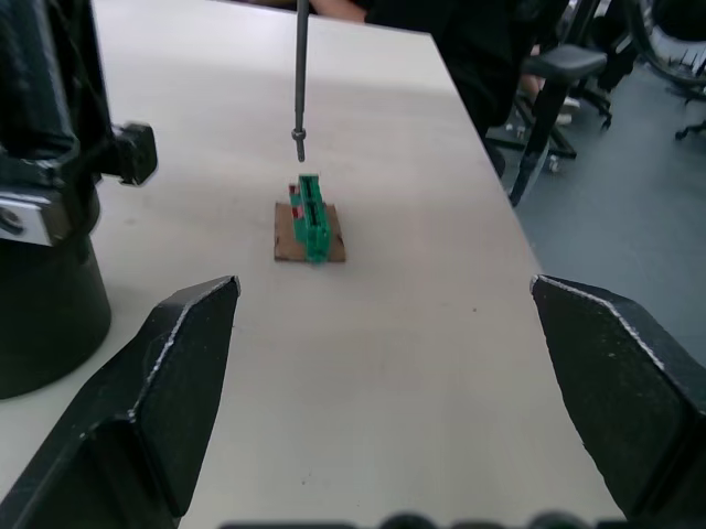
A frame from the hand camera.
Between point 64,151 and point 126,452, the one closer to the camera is point 126,452.
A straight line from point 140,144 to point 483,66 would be 86 cm long.
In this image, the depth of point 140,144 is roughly 10 cm.
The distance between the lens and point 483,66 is 83 cm.
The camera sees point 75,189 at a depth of 8 cm.
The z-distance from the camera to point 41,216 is 8 cm.
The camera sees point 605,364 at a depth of 7 cm.
